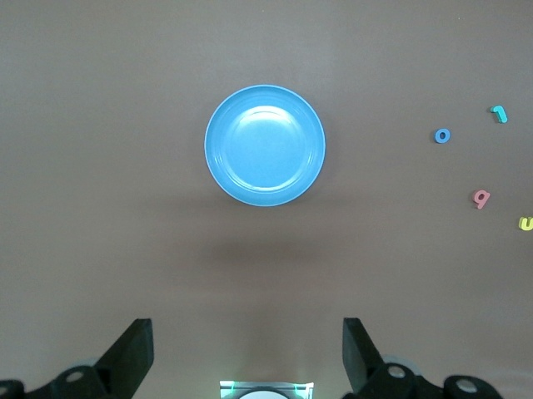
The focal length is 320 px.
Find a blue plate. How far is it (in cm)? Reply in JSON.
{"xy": [265, 140], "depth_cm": 54.5}
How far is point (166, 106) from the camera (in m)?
0.53
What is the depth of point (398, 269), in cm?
60.7
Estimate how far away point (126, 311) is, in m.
0.62
